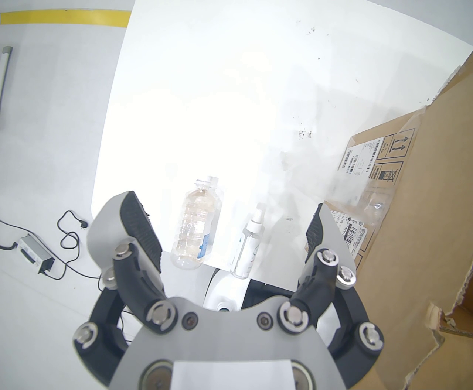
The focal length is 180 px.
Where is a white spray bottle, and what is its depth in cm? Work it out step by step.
Position in the image: (249, 245)
Opposite edges: (237, 278), (262, 203)
Apparent span = √((262 − 237)² + (278 − 203)²) = 79 px
Actual span ≈ 15.4 cm
Distance from the camera = focal length × actual span ÷ apparent span = 180 × 15.4 ÷ 79 = 35.1 cm
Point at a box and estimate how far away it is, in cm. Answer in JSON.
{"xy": [406, 207], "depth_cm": 14.7}
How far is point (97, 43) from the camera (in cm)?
95.8
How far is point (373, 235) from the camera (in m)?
0.181
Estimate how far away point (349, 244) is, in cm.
21.6
